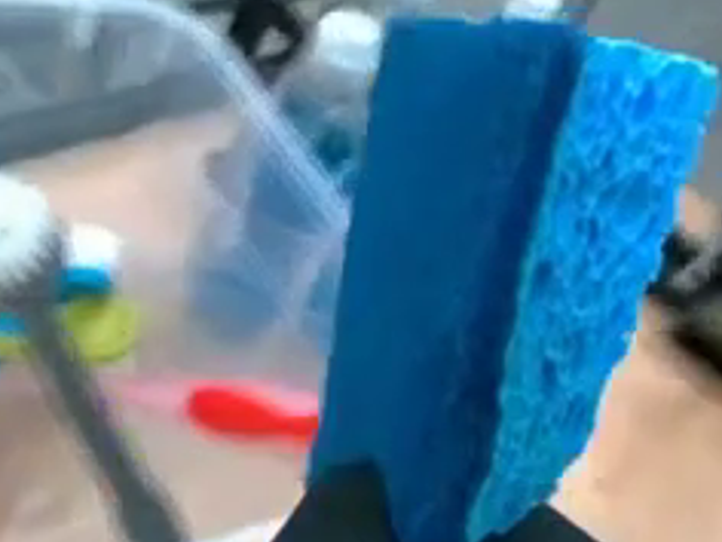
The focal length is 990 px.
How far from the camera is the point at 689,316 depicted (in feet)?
2.269

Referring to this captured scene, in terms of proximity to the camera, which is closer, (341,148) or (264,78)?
(341,148)

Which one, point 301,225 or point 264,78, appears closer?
point 301,225

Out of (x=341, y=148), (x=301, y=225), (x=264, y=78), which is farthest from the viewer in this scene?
(x=264, y=78)

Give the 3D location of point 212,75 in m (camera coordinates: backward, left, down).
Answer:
(-0.403, 0.061, -0.079)

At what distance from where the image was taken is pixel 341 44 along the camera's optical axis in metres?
0.428

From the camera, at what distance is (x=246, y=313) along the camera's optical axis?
0.415 metres

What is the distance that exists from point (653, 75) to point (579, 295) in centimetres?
1.9

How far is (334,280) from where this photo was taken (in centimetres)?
35.6

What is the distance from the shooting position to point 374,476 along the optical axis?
0.092 metres

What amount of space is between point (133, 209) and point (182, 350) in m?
0.073

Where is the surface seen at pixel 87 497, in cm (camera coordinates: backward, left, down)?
(-40.4, 11.5, 9.5)

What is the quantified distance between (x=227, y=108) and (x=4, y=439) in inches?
6.59

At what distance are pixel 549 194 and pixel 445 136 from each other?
0.013 metres

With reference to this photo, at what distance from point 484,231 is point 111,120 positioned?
0.380 meters

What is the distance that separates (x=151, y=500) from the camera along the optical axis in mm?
343

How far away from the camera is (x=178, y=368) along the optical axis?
476 mm

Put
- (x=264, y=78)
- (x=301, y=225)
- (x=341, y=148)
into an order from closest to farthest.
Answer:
(x=301, y=225)
(x=341, y=148)
(x=264, y=78)

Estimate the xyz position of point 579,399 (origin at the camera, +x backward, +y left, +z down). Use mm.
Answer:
(-87, -19, 11)

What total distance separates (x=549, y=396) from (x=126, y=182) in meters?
0.422

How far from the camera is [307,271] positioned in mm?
371

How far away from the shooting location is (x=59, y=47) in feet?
1.295
